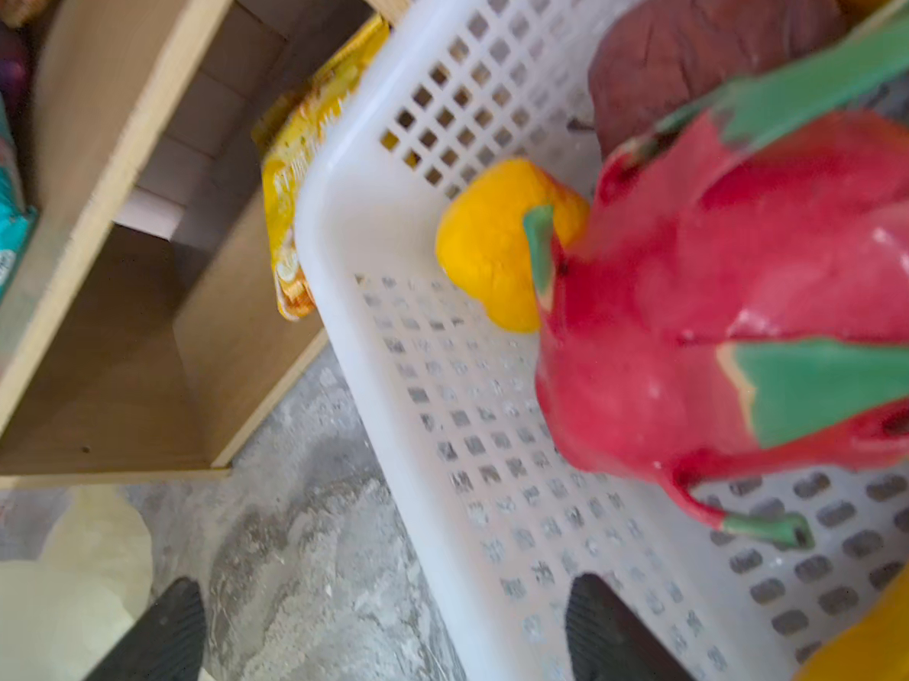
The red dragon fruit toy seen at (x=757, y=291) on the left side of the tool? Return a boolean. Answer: False
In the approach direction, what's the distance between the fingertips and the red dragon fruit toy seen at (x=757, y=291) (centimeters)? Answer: About 4.2 centimeters.
